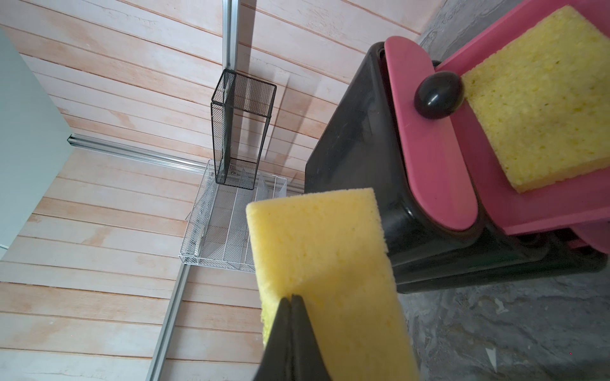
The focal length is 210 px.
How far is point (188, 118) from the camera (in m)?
0.707
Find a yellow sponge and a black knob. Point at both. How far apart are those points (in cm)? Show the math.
Yellow sponge: pixel (538, 88), depth ≈ 16.1 cm
Black knob: pixel (439, 93), depth ≈ 14.9 cm
Offset across the image ≈ 8.4 cm
Depth offset = 16.1 - 14.9 = 1.2 cm
Straight-line distance = √(offset across the image² + depth offset²) = √(8.4² + 1.2²) = 8.5 cm
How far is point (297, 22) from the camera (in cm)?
46.7
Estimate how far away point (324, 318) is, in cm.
8.5
